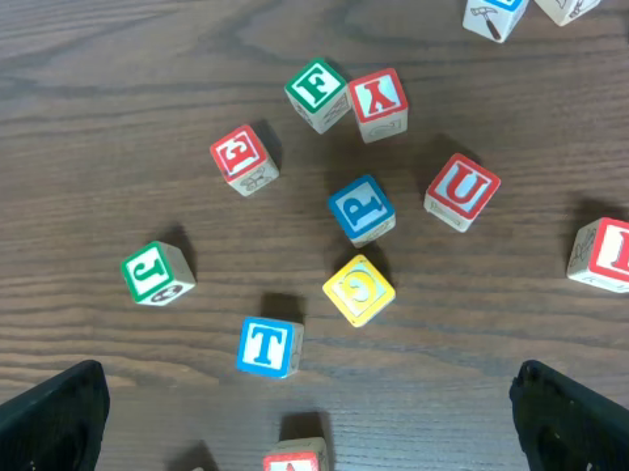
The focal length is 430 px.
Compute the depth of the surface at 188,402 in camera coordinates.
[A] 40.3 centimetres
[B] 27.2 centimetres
B
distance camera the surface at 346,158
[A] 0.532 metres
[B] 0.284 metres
B
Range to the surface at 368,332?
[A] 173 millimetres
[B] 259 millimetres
B
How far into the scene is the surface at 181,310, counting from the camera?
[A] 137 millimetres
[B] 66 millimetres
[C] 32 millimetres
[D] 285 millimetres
D
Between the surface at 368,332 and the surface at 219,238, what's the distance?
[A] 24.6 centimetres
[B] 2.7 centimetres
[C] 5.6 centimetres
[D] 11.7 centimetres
D
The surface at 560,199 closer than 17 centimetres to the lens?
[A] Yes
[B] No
B
